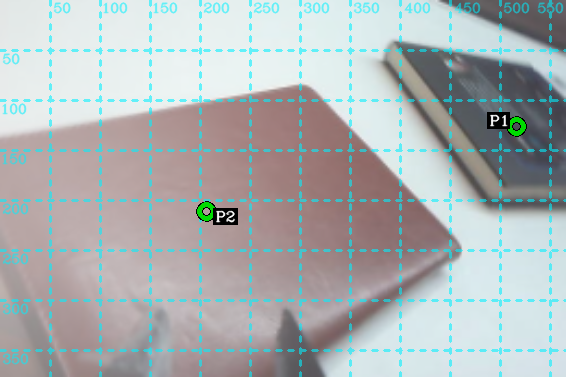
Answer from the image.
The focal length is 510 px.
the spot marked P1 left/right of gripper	right
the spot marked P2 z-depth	24.3 centimeters
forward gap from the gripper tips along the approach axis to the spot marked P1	32.0 centimeters
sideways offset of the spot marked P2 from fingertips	2.3 centimeters left
